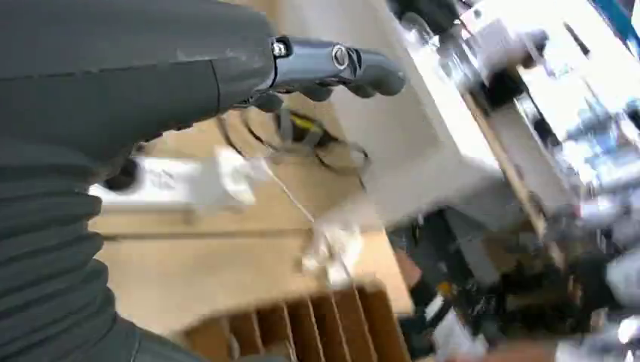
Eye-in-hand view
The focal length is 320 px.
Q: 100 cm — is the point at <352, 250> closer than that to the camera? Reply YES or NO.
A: YES
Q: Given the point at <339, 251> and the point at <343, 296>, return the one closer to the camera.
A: point at <343, 296>
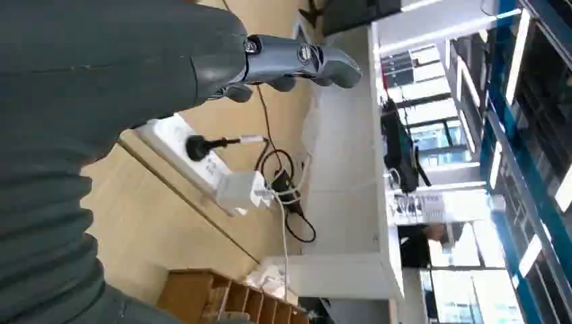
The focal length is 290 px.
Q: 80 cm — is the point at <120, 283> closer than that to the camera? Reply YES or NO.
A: YES
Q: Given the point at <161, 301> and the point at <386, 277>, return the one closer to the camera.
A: point at <161, 301>
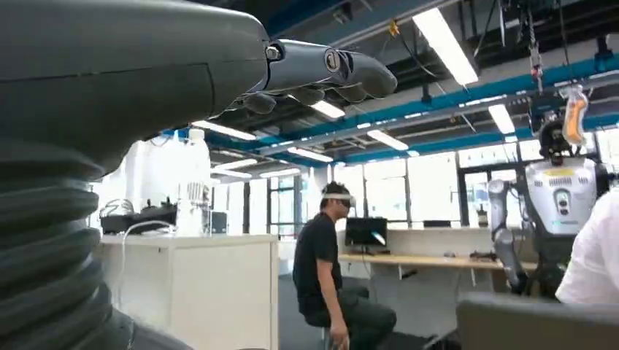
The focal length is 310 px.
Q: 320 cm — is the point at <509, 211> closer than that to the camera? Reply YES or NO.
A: YES
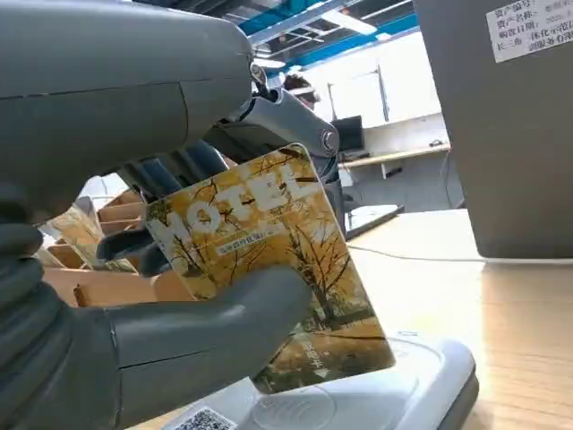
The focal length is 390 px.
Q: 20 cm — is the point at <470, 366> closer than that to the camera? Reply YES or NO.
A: YES
